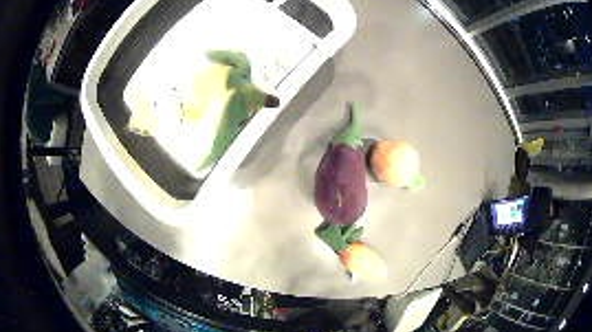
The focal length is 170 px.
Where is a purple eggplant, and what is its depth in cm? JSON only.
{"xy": [342, 179], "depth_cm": 23.6}
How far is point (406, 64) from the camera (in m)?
0.375
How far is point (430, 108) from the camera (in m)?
0.400
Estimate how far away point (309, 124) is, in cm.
30.3
